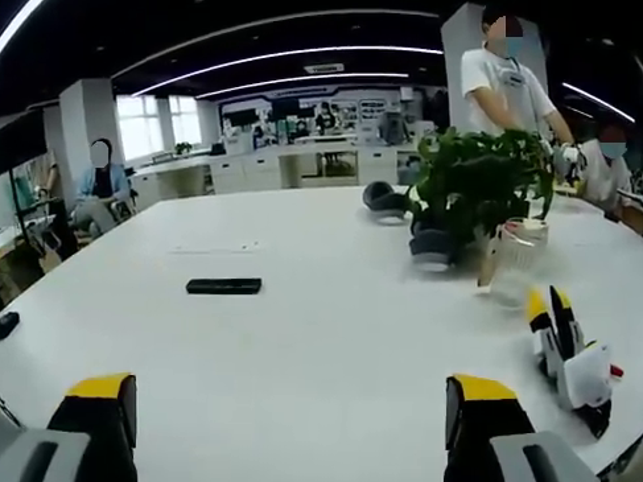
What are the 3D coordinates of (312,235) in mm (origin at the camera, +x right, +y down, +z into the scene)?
(-23, -14, 710)

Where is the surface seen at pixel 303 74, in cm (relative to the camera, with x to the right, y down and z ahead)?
(-23.2, -268.7, 392.1)

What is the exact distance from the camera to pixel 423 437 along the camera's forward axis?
0.225 meters

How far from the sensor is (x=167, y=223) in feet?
2.923

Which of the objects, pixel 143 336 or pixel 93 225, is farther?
pixel 93 225

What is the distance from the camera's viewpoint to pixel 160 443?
21.0cm

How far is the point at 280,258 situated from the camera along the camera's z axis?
1.990 feet

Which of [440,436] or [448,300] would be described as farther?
[448,300]

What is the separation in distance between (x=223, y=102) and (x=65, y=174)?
3.227m

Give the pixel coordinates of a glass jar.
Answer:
(515, 258)

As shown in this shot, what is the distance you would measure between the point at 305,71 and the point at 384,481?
4680 mm

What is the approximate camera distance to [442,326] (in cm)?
38.3

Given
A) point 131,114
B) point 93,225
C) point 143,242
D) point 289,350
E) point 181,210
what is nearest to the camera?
point 289,350

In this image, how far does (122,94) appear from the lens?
274.5 centimetres

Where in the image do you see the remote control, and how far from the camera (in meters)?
(223, 285), 0.496 meters

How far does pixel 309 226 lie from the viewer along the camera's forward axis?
0.770m

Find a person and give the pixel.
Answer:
(507, 83)

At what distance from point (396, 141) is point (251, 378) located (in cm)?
260.7

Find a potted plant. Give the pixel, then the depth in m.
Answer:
(473, 188), 0.488 m

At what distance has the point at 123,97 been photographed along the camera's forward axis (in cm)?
277.4

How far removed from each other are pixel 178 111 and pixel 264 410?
4.912 m
